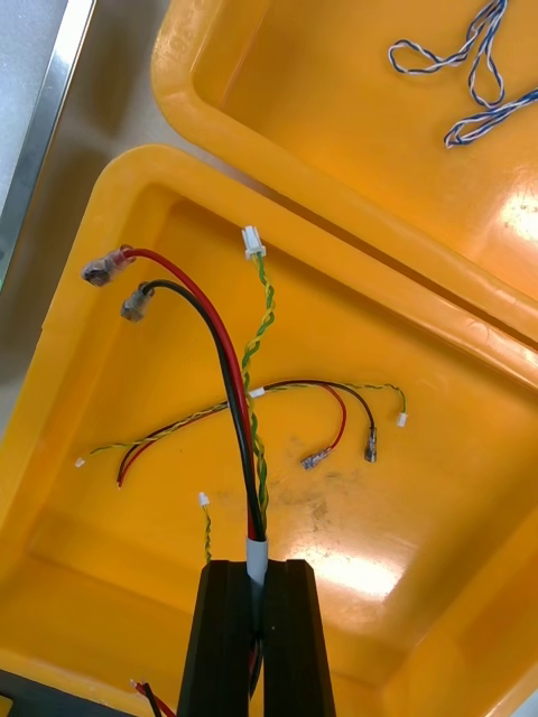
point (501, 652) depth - 0.281 meters
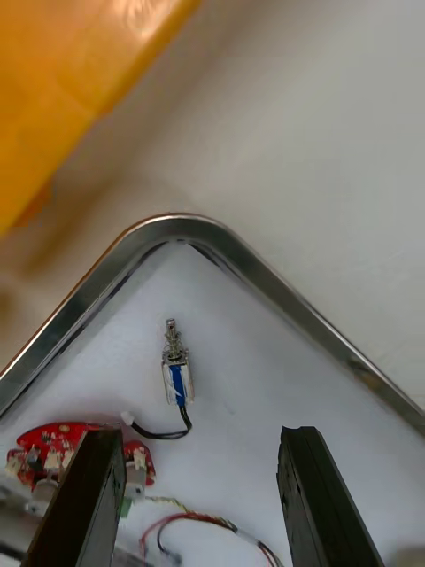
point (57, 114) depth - 0.104 meters
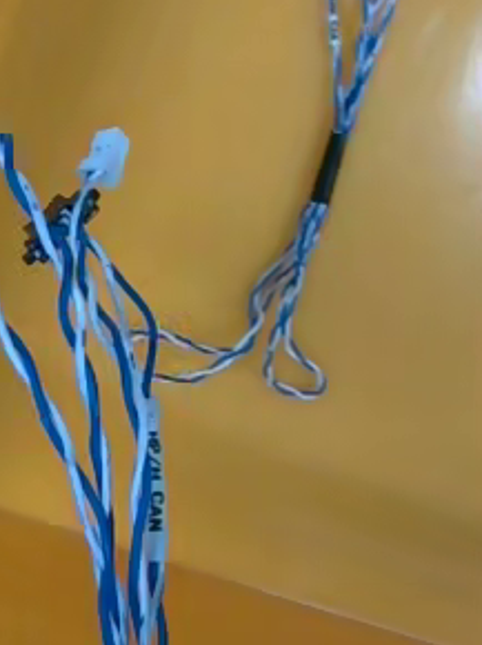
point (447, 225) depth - 0.254 meters
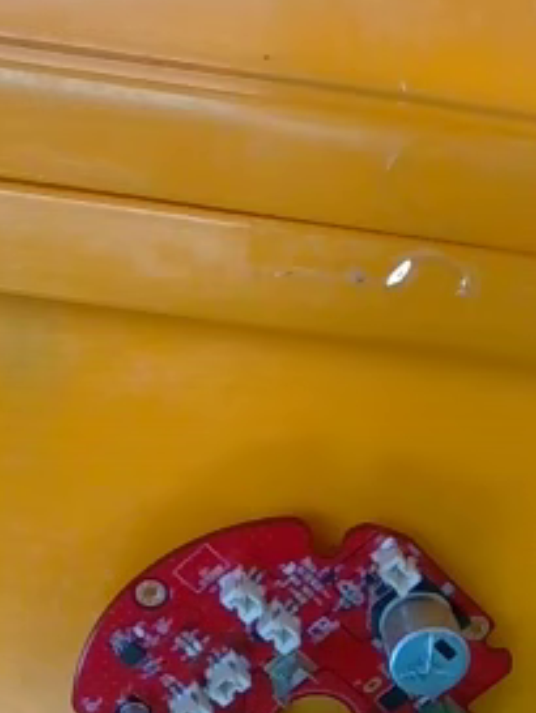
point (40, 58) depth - 0.200 meters
